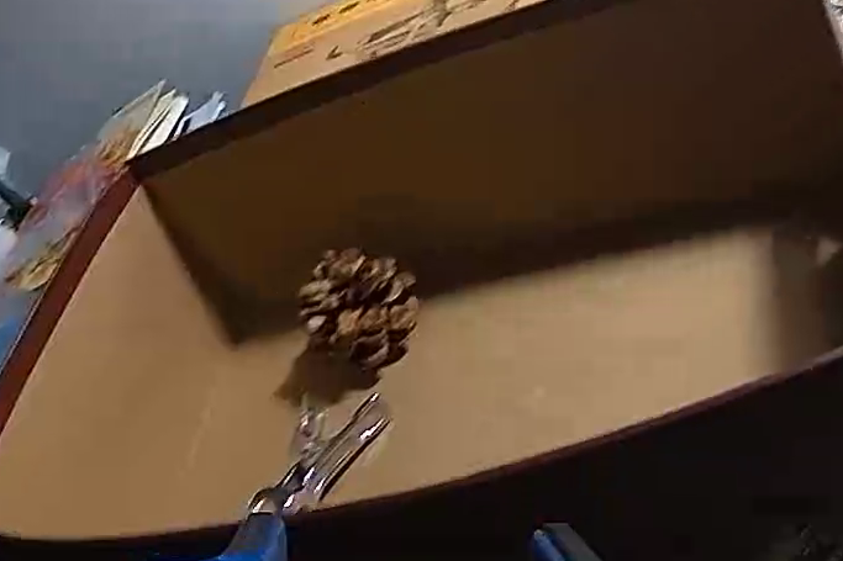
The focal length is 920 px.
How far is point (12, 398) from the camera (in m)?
0.336
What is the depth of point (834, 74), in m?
0.312
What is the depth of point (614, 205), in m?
0.383
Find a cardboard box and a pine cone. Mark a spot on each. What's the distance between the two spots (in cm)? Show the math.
Cardboard box: at (632, 196), depth: about 37.8 cm
Pine cone: at (357, 307), depth: about 38.9 cm
Gap in the image plane: about 12.5 cm
Depth gap = 38.9 - 37.8 = 1.1 cm
Distance = sqrt(gap in the image plane^2 + depth gap^2) = sqrt(12.5^2 + 1.1^2) = 12.5 cm
